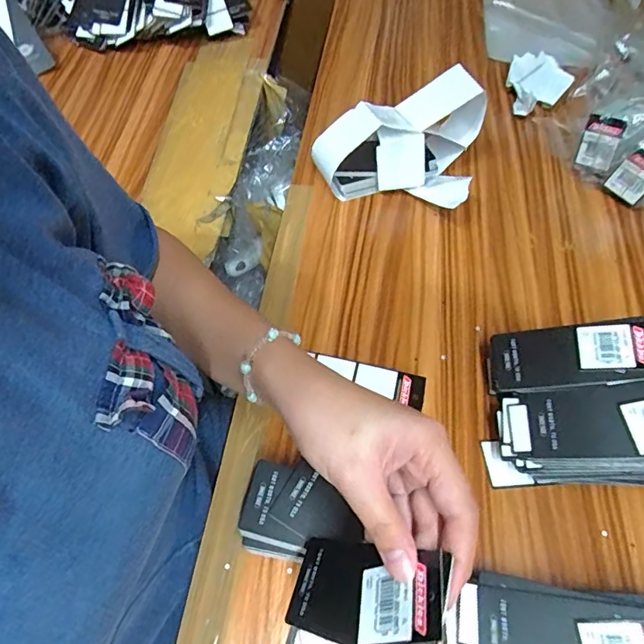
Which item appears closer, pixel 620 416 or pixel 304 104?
pixel 620 416

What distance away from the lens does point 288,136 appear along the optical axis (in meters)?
0.673

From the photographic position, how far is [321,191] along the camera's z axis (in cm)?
52.7

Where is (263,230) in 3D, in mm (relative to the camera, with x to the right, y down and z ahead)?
(-71, -108, 583)

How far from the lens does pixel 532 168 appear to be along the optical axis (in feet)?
1.844

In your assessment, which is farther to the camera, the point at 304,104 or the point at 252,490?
the point at 304,104

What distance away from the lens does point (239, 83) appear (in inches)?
24.95

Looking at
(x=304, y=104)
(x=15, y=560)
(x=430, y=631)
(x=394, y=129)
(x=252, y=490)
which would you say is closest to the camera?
(x=15, y=560)

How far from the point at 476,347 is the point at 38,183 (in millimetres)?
352

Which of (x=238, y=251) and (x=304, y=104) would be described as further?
(x=304, y=104)

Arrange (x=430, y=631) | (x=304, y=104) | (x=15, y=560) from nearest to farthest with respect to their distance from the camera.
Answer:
(x=15, y=560) < (x=430, y=631) < (x=304, y=104)

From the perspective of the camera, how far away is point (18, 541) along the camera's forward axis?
0.177 meters

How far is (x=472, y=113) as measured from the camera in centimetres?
50.2

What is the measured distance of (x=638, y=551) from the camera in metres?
0.350

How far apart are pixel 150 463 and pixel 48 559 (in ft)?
0.179

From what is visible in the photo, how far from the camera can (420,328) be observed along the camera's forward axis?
0.440 metres

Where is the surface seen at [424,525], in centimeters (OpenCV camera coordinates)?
(4.9, 9.8, 23.3)

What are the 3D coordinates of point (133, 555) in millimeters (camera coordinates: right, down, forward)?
(-86, 106, 211)

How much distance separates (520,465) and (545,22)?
643 mm

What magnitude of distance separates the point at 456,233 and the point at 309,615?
0.378 metres

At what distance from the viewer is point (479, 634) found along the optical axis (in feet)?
0.982

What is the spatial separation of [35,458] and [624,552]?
0.380m

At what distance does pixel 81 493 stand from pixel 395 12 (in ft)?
2.624
